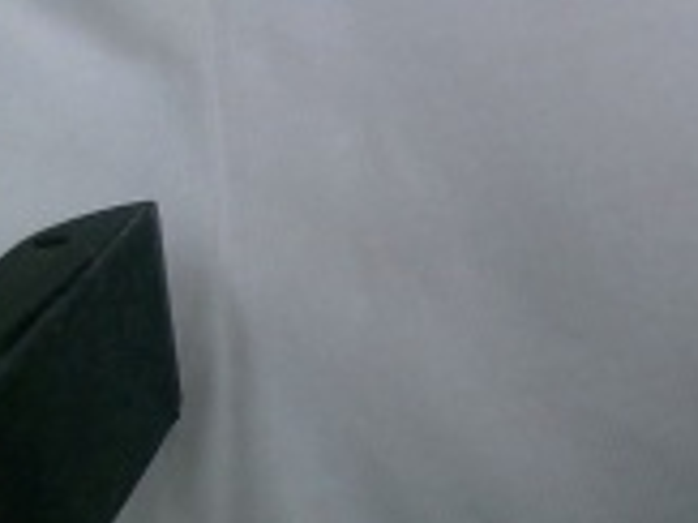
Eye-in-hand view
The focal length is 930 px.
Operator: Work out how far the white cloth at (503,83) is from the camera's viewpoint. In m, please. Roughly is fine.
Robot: Looks like 0.09 m.
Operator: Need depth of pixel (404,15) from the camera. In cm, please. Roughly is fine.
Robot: Somewhere near 11 cm.
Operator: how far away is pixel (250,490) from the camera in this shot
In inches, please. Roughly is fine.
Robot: Somewhere near 4 in.
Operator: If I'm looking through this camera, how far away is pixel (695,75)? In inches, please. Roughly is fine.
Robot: About 3 in.
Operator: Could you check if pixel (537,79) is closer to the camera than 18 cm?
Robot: yes
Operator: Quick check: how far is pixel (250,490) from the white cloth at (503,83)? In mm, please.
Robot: It comes to 48 mm.
